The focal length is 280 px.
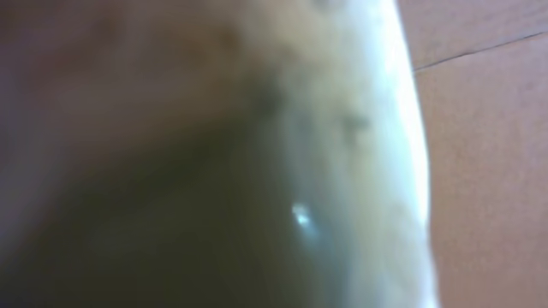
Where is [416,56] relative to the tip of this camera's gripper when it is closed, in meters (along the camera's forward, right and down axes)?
(0.095, 0.100, -0.101)

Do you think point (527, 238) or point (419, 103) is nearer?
point (419, 103)

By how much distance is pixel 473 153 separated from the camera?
0.23 m

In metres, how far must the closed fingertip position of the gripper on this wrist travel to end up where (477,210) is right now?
0.28

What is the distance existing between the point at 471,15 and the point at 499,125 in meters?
0.09

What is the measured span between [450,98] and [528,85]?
4.5cm

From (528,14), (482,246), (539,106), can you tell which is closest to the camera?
(528,14)

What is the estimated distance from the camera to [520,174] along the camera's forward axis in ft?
0.78

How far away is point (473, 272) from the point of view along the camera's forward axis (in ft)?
1.17

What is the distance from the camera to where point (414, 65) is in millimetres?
195

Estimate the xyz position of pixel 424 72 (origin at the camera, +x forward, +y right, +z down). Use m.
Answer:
(0.196, 0.108, -0.057)

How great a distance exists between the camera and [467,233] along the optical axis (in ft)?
1.00

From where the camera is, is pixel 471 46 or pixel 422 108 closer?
pixel 471 46

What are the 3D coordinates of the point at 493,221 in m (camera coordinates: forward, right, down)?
(0.285, 0.230, 0.071)

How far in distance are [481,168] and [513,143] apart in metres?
0.03

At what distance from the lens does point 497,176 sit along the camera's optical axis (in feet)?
0.80

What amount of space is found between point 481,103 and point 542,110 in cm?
4.0

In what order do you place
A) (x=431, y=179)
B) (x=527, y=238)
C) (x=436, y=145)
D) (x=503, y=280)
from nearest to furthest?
(x=436, y=145)
(x=431, y=179)
(x=527, y=238)
(x=503, y=280)

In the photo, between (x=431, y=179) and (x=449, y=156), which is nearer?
(x=449, y=156)

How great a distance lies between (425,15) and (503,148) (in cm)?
13.4

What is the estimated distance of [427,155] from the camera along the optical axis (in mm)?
244

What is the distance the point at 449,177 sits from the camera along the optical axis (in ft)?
0.84

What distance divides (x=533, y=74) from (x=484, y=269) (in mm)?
276

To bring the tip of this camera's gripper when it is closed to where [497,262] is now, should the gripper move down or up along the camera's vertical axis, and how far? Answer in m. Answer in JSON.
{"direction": "down", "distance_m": 0.097}

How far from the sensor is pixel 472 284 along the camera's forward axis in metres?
0.38

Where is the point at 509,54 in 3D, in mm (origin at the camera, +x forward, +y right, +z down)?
(176, 152, -63)
